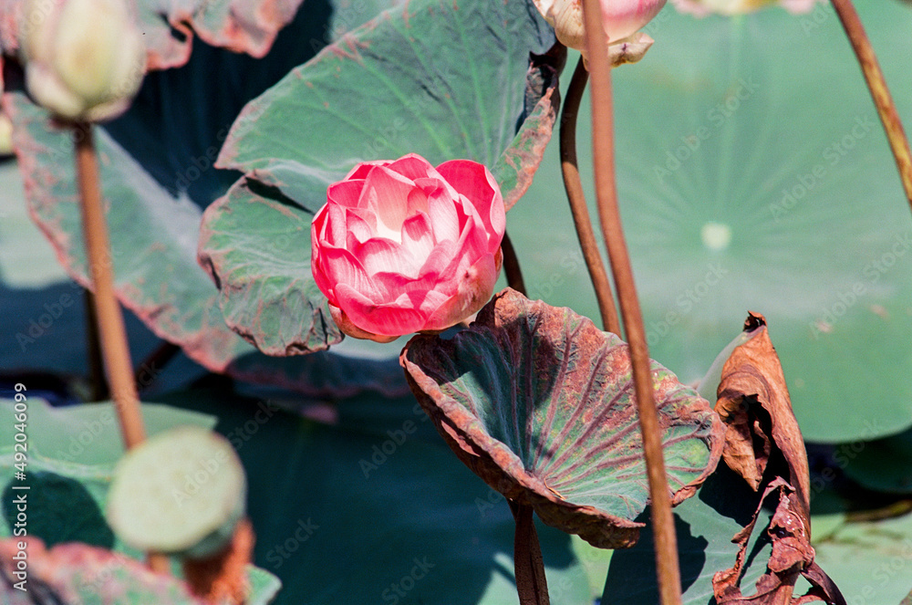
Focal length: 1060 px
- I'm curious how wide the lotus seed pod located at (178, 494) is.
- 8.4cm.
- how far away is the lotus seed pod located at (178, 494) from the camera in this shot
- 66.9cm.
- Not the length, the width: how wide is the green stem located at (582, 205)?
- 0.9cm.
